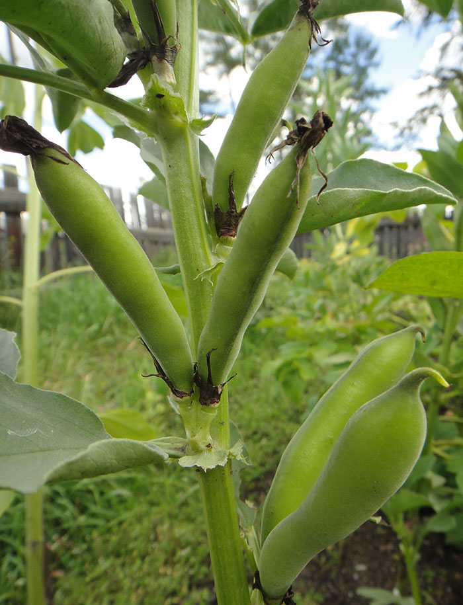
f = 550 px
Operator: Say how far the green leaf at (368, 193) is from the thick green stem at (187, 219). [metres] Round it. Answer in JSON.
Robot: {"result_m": 0.06}
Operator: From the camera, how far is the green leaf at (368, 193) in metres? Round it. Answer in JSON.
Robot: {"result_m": 0.18}
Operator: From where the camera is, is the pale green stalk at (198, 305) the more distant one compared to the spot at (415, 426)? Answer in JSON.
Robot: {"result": true}
